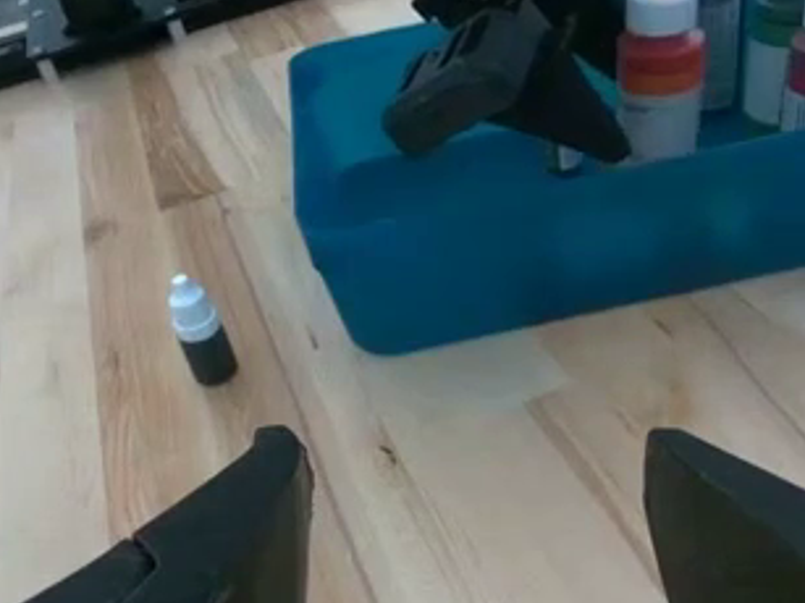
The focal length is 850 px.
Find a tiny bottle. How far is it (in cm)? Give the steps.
Location: (200, 331)
Endpoints: (177, 275), (221, 381)
Size in the image = √((221 − 177)² + (381 − 275)²) = 115 px
Real size ≈ 4.8 cm
Distance = focal length × real size / size in the image = 850 × 4.8 / 115 = 35.5 cm
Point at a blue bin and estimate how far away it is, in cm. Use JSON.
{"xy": [468, 245], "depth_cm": 31.0}
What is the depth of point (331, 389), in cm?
34.1
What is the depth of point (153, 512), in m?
0.306
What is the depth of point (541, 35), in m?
0.299
